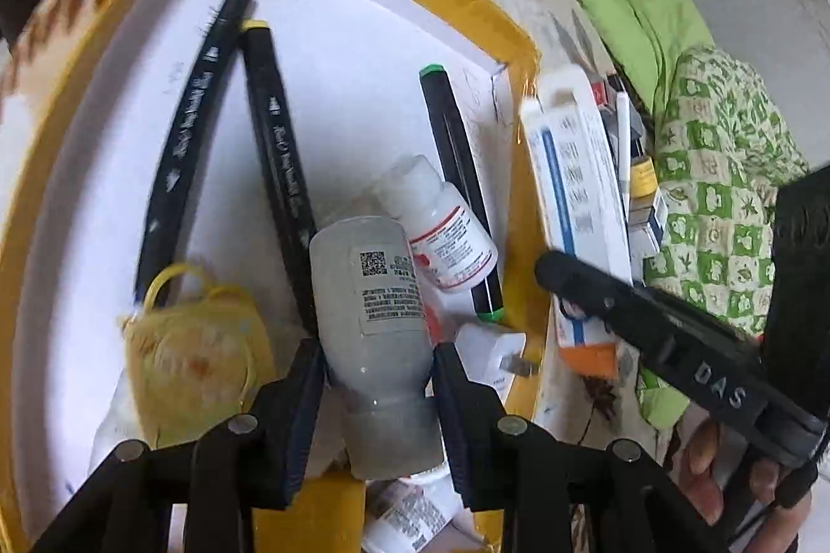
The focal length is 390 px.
[request] For this image, determine the depth of the small white bottle at (453, 247). Give it in m. Number only.
[reply] 0.165
[request] Does the white plastic bottle at (372, 327) measure wider than 0.07 meters across?
[reply] nope
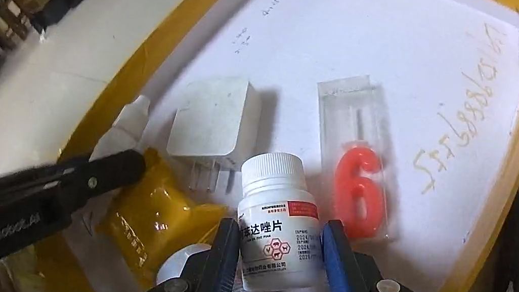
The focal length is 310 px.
[request] For this image, determine the depth of the small labelled bottle at (282, 254). Give it in m. Number only.
[reply] 0.111
[request] Does the small labelled bottle at (282, 254) measure wider than 0.07 meters across?
[reply] nope
